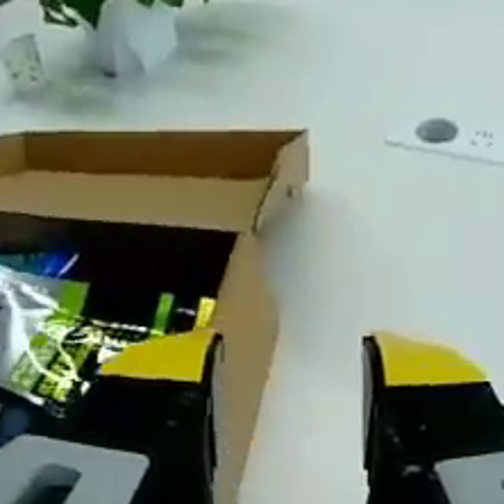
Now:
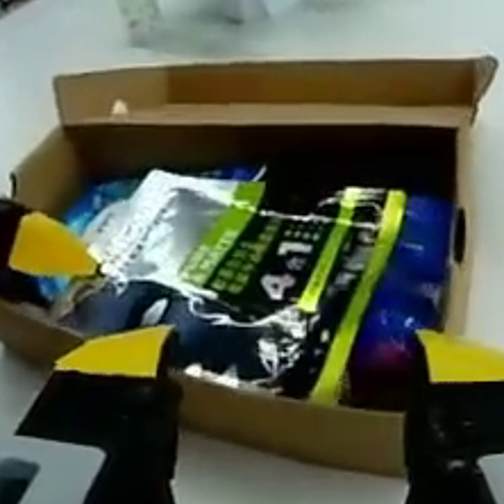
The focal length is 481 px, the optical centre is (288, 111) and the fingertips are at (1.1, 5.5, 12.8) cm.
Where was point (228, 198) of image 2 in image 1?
[49, 296]
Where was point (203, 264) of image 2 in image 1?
[30, 368]
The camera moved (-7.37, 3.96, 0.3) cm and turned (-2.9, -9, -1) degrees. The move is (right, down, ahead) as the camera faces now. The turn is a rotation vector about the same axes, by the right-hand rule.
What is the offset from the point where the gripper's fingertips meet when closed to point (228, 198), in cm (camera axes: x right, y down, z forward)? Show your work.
In image 1: (49, 296)
Lens distortion: too large to triangulate
Estimated depth ≈ 25.4 cm
Right of the camera = (x - centre x) × depth / focal length = (228 - 288) × 25.4 / 481 = -3.2 cm
Down from the camera = (y - centre y) × depth / focal length = (198 - 111) × 25.4 / 481 = 4.6 cm
Offset = (right, down, depth) - fingertips = (-3.2, 4.6, 25.4) - (1.1, 5.5, 12.8) = (-4.3, -0.9, 12.6) cm
Is that point where the fingertips would close? no
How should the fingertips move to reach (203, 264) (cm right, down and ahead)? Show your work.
In image 1: (30, 368)
Lens distortion: too large to triangulate
Estimated depth ≈ 21.5 cm
Right of the camera ≈ -4.0 cm
Down from the camera ≈ 7.2 cm
Offset = (right, down, depth) - fingertips = (-4.0, 7.2, 21.5) - (1.1, 5.5, 12.8) = (-5.1, 1.7, 8.7) cm
Is that point where the fingertips would close? no
